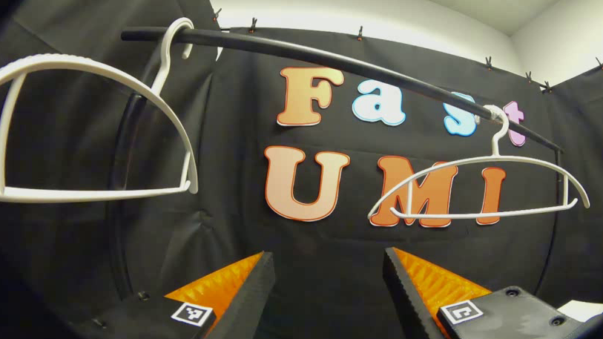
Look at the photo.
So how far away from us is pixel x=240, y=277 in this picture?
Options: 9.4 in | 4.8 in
4.8 in
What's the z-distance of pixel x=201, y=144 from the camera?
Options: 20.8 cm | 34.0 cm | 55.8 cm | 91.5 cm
91.5 cm
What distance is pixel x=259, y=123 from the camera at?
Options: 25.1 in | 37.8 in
37.8 in
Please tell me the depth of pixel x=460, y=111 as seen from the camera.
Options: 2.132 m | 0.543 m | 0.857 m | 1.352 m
0.857 m
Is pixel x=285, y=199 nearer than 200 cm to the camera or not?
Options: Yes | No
Yes
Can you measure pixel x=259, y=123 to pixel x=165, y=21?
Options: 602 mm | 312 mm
602 mm
